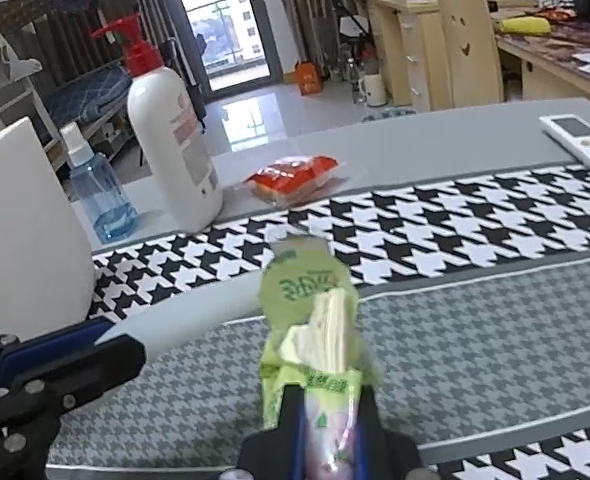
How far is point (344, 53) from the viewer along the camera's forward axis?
3.004 metres

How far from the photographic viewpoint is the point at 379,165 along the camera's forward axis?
397 millimetres

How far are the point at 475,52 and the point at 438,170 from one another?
0.770 metres

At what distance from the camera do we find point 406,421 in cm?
18.6

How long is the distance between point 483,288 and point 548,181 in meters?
0.147

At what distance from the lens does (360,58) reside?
2783 mm

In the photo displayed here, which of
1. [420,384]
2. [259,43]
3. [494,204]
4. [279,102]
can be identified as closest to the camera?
[420,384]

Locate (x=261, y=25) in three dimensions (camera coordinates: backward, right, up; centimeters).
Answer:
(-348.0, -31.6, 190.0)

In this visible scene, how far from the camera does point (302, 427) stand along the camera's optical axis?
0.293 ft

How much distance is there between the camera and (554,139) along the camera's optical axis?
1.209 ft

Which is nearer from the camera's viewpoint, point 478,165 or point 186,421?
point 186,421

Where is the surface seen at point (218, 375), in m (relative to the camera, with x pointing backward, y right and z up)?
(-0.239, -0.045, -0.078)

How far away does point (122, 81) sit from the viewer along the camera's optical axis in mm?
3134

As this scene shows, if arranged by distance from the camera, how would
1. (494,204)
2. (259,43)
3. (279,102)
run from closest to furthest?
(494,204)
(279,102)
(259,43)

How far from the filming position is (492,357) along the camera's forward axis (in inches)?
7.92

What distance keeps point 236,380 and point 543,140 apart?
360 millimetres

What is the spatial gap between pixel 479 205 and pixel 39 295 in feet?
1.087

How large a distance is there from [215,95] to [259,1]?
96.3 cm

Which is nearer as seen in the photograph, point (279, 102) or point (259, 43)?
point (279, 102)

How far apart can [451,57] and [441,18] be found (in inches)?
4.83

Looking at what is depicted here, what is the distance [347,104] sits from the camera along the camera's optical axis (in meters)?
2.815

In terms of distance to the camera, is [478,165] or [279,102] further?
[279,102]

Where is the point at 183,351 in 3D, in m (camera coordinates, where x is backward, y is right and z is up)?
(-0.264, -0.072, -0.070)
